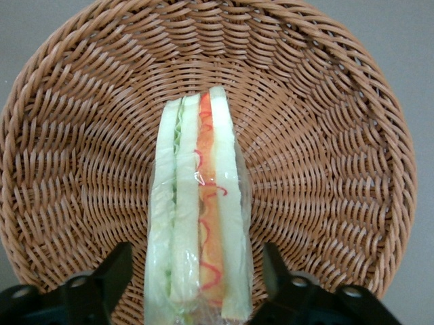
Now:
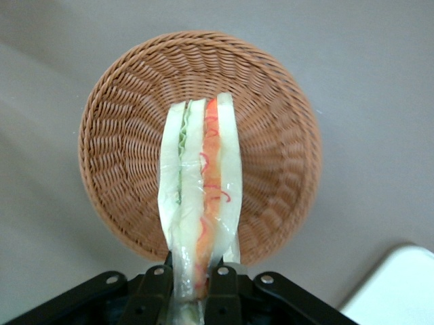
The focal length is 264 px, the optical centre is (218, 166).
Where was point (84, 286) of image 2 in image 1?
on the gripper
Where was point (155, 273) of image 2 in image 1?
on the gripper
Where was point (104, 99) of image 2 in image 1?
[46, 85]
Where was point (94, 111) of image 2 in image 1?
[26, 105]
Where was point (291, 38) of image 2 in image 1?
[353, 19]
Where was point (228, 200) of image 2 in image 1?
moved
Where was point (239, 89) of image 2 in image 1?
[274, 87]
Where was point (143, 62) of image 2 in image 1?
[122, 27]
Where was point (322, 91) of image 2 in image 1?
hidden
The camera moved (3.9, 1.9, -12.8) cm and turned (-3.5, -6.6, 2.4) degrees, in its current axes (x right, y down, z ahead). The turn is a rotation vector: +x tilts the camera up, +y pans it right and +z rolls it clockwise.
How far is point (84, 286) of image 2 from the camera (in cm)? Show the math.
Same point in image 1: it moves with the camera, so can't triangulate
Estimated depth ≈ 10.5 cm
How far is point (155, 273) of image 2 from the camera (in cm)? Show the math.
Same point in image 1: it moves with the camera, so can't triangulate
Estimated depth ≈ 11.5 cm
